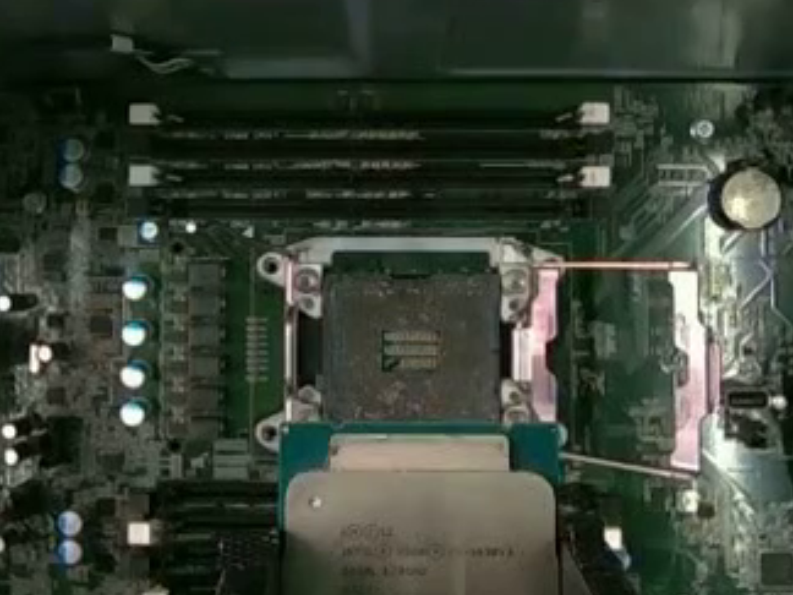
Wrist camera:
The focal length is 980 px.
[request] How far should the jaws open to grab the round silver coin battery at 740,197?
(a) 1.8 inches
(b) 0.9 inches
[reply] (b) 0.9 inches
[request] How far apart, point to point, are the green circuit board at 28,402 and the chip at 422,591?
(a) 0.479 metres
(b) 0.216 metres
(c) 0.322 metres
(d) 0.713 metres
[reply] (b) 0.216 metres
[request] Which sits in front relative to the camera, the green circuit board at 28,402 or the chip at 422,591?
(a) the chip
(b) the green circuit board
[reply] (a) the chip
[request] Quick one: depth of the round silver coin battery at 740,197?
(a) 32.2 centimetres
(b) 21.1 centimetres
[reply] (a) 32.2 centimetres
